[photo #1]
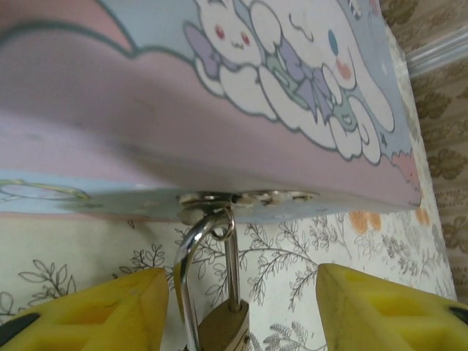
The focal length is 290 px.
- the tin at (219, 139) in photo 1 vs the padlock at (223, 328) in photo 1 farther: the padlock
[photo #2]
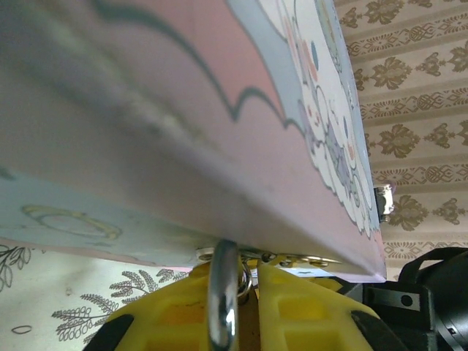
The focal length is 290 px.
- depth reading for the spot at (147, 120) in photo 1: 3.1 cm
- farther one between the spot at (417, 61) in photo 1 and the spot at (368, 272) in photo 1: the spot at (417, 61) in photo 1
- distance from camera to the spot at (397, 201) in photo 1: 9.2 cm
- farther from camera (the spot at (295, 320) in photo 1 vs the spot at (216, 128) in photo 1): the spot at (295, 320) in photo 1
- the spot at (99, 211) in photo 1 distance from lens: 8.6 cm
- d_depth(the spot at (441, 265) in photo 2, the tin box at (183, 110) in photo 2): 17.6 cm
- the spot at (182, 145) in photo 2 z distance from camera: 3.6 cm
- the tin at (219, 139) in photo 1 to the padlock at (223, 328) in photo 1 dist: 8.3 cm
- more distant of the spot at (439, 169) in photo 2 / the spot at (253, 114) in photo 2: the spot at (439, 169) in photo 2
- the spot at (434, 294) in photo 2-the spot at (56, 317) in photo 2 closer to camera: the spot at (56, 317) in photo 2
